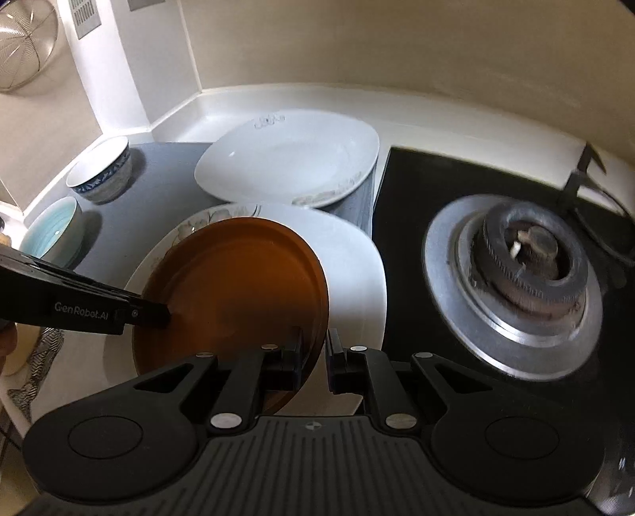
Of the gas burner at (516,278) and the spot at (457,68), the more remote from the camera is the spot at (457,68).
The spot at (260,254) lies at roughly 184 mm from the camera.
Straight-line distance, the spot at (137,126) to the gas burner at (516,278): 563 mm.
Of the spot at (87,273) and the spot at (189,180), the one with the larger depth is the spot at (189,180).
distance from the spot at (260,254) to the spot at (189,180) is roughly 238 mm
